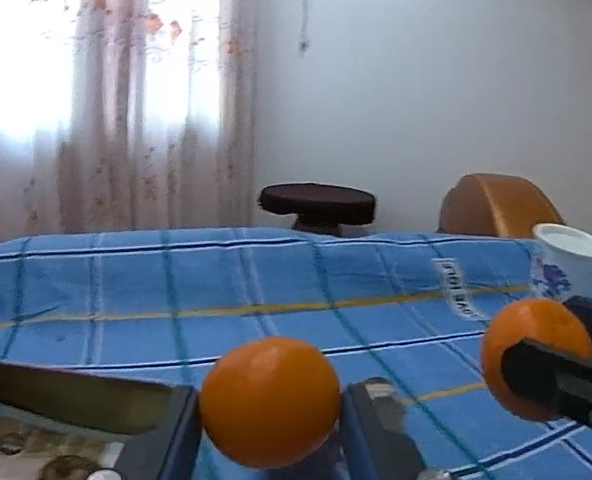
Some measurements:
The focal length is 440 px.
Prompt: For this image, determine the depth of the blue checked cloth at (139,298). [mm]
Response: 400 millimetres

Prompt: Which is nearer in depth, the smooth round orange at (271,399) or point (549,93)?
Response: the smooth round orange at (271,399)

Prompt: how about point (577,335), is it farther than 90 millimetres from the camera
Answer yes or no.
Response: yes

Prompt: what is distance of point (77,152) to the camera
[mm]
Response: 1295 millimetres

Prompt: The smooth round orange at (271,399) from point (325,2), distance, in mm?
Response: 2762 millimetres

Prompt: What depth does the camera see point (418,228) at, in mm?
Response: 2576 millimetres

Prompt: Distance between point (577,335) and the blue checked cloth at (139,298) please
[mm]
Response: 369 millimetres

